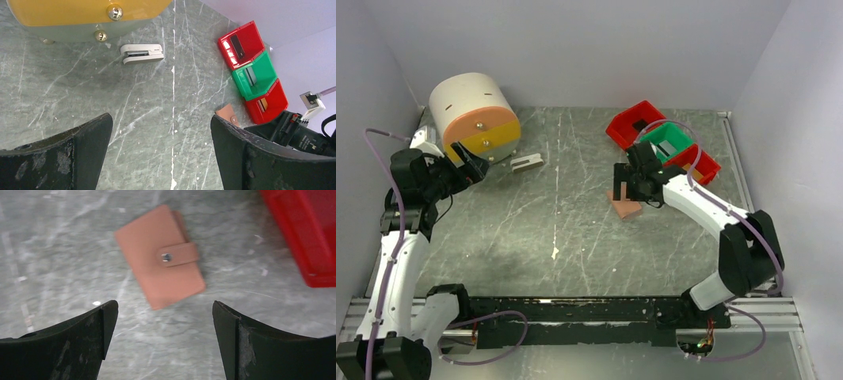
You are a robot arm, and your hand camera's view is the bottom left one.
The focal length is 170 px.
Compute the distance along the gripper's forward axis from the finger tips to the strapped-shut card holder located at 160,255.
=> around 6.5 cm
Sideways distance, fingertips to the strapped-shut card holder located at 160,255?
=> left by 0.6 cm
